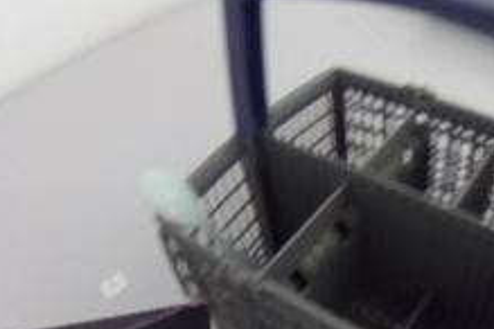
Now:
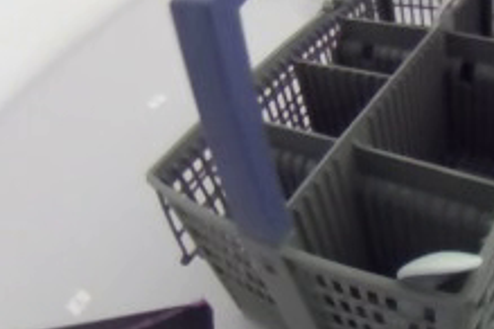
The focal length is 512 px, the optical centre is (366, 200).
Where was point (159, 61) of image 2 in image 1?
hidden
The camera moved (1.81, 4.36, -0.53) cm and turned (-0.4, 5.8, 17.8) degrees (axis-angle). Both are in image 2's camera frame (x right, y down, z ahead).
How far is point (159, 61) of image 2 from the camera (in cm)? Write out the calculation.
In image 1: hidden, so can't triangulate
Estimated depth ≈ 53.2 cm
